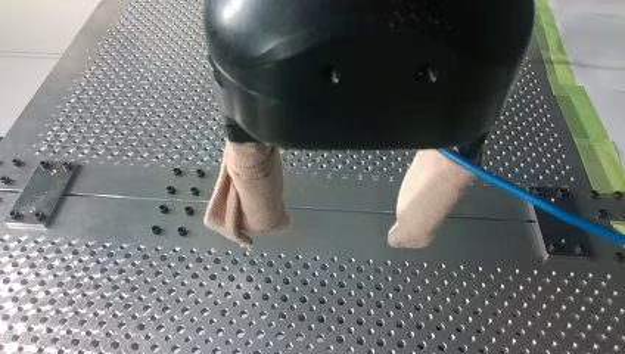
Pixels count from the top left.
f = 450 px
depth at the point at (143, 27): 80 centimetres.
greater camera distance (the point at (406, 261), the point at (187, 47)): The point at (187, 47).
direct distance the point at (202, 50)–the point at (344, 247): 44 centimetres.
camera-to-point at (37, 98) distance: 67 centimetres.
further back: the point at (202, 50) or the point at (159, 326): The point at (202, 50).
